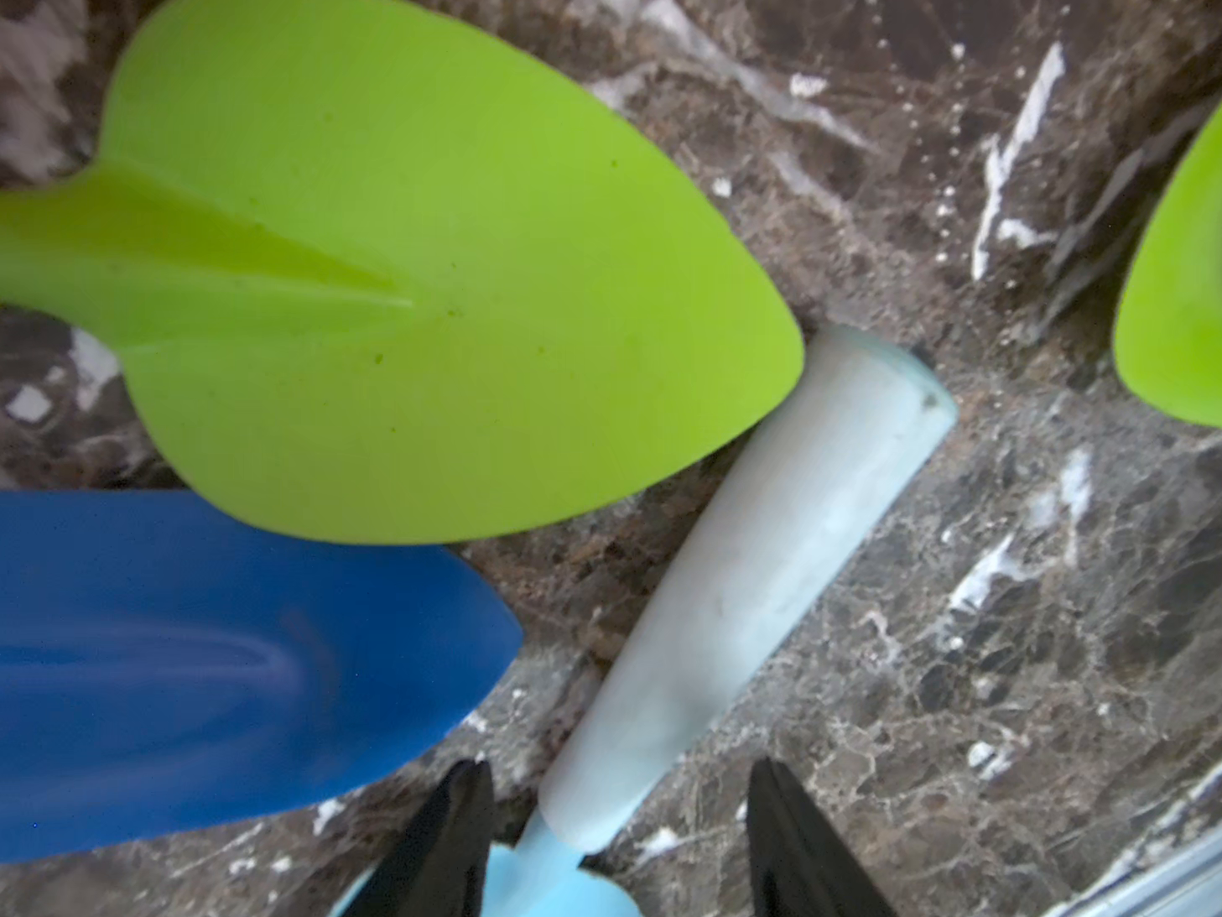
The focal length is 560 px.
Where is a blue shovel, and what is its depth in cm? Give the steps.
Position in the image: (120, 667)
Edges: (175, 491), (177, 830)
Size in pixels = sqrt((177 - 175)^2 + (830 - 491)^2) = 339 px
Real size: about 5.8 cm
Depth = focal length * real size / size in pixels = 560 * 5.8 / 339 = 9.6 cm
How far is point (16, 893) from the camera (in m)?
0.105
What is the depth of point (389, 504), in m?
0.094
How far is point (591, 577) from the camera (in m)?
0.111
